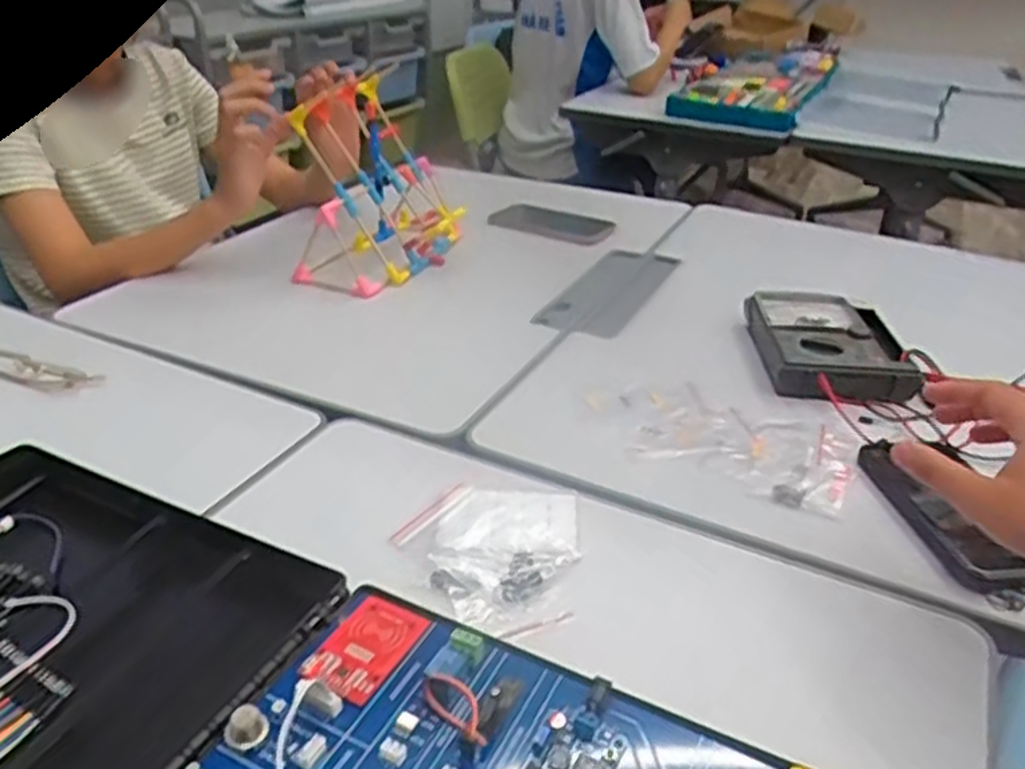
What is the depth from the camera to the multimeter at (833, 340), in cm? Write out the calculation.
Edges: (761, 361), (920, 370)
Actual size across the view ≈ 14.6 cm
Size in pixels = sqrt((920 - 761)^2 + (370 - 361)^2) = 159 px
Focal length ≈ 810 px
Distance from the camera = focal length * actual size / size in pixels = 810 * 14.6 / 159 = 74.4 cm
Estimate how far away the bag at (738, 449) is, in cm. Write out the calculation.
Edges: (584, 397), (854, 477)
Actual size across the view ≈ 23.2 cm
Size in pixels = sqrt((854 - 584)^2 + (477 - 397)^2) = 282 px
Distance from the camera = focal length * actual size / size in pixels = 810 * 23.2 / 282 = 66.6 cm
